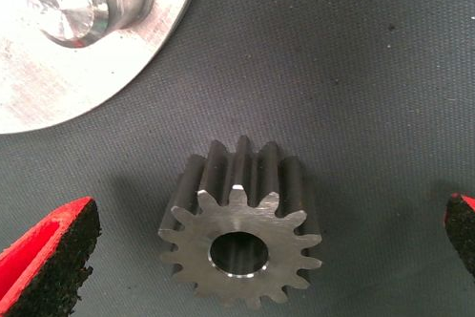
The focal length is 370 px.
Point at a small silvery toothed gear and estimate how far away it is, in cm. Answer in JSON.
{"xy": [239, 226], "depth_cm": 8.8}
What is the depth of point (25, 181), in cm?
11.7
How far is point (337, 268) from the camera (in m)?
0.125
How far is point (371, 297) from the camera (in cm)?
13.0
